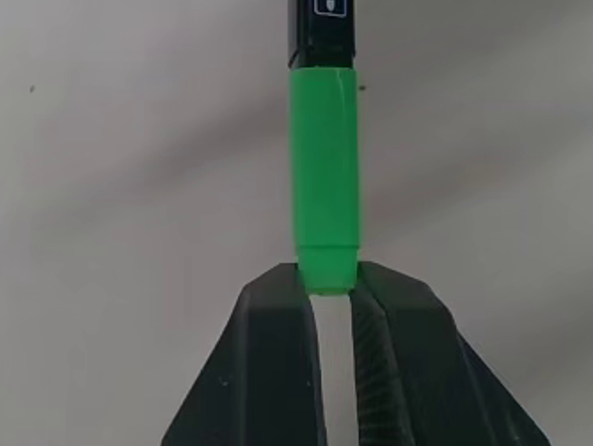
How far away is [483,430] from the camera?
6.6 centimetres

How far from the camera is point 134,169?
20.7 cm

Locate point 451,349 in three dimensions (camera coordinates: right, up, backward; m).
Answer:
(0.016, -0.013, -0.073)

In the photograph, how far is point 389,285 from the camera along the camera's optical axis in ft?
0.292

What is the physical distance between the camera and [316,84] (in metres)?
0.100

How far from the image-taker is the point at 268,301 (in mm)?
84

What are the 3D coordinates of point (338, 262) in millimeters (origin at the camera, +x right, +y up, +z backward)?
(6, -5, -96)

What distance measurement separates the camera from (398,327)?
0.249 ft

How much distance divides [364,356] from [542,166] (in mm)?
113

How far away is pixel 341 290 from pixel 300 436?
3.4 centimetres

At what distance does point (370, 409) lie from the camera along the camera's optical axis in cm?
7.8

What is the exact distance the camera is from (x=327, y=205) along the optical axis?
0.097m

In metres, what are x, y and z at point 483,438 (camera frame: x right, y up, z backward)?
(0.017, -0.020, -0.065)

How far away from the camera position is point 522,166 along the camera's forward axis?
17.9 centimetres
